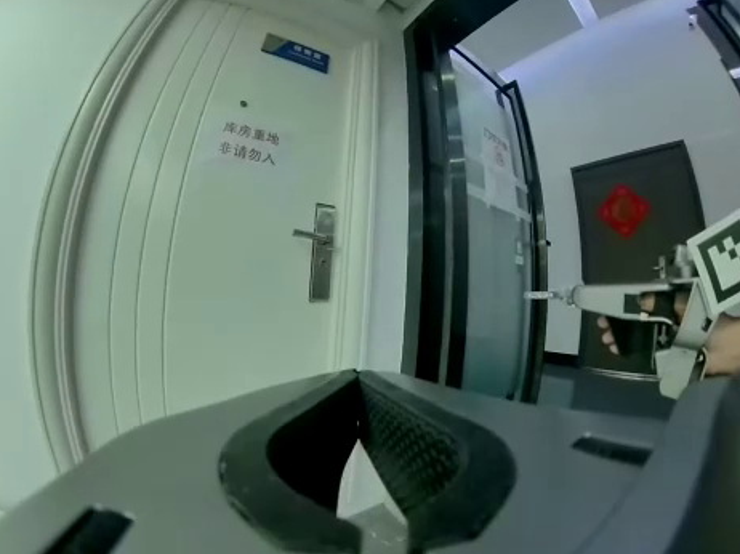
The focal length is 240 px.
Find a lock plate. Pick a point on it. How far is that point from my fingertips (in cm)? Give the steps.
Where the fingertips would meet: pixel (374, 358), depth ≈ 11.0 cm
Lock plate: pixel (321, 253), depth ≈ 82.7 cm
Forward = object depth - fingertip depth = 82.7 - 11.0 = 71.7 cm
Right of the fingertips ≈ -13.7 cm
Down from the fingertips ≈ -3.3 cm
Straight-line distance = √(forward² + right² + down²) = √(71.7² + (-13.7)² + (-3.3)²) = 73.1 cm
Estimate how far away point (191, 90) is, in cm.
65.1
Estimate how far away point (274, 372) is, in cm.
69.1
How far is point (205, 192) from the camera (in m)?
0.658
